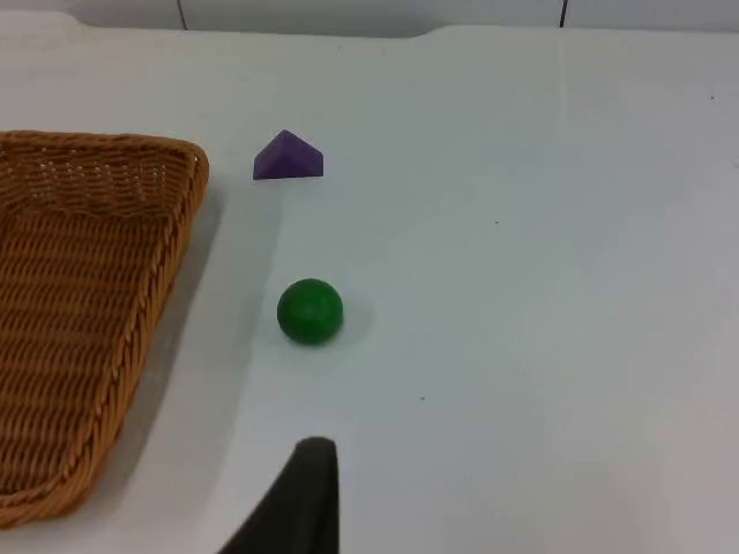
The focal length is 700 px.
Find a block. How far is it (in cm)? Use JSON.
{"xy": [286, 156], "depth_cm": 57.3}
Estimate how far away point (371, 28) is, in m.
0.760
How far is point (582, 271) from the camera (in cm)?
50.6
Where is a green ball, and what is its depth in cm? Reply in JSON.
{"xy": [308, 313], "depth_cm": 44.7}
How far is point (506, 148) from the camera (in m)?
0.605
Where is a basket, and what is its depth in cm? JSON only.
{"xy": [69, 289], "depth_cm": 50.7}
